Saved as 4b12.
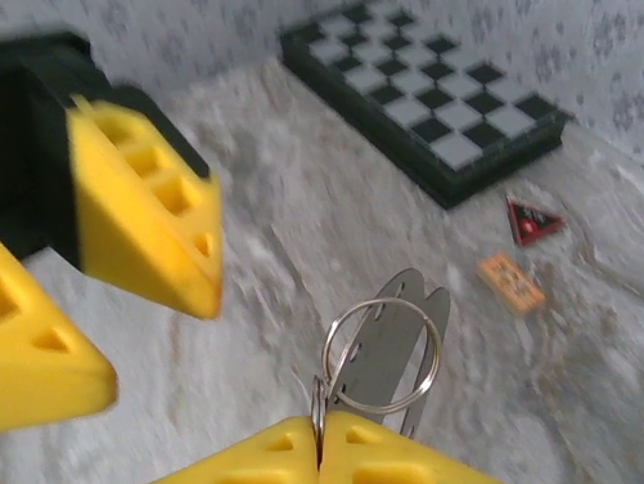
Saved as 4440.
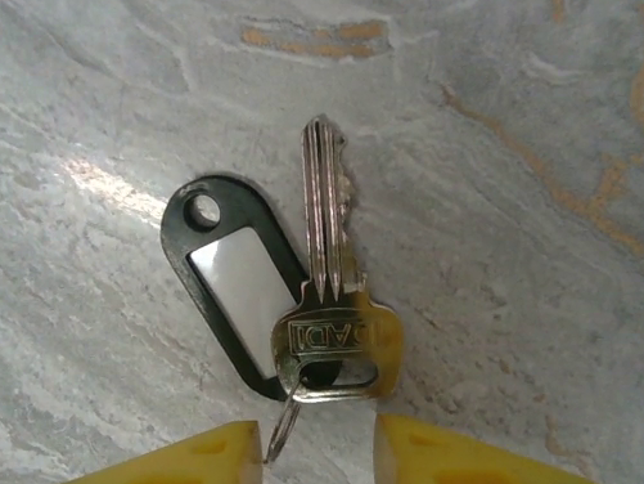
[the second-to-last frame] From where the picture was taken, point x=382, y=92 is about 602 millimeters away.
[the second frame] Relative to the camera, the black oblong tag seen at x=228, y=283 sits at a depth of 97 millimeters.
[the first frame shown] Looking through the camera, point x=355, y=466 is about 71 millimeters away.
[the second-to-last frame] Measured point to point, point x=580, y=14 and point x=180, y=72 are 520 millimeters apart.
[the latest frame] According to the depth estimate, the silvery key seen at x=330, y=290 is 92 millimeters from the camera.
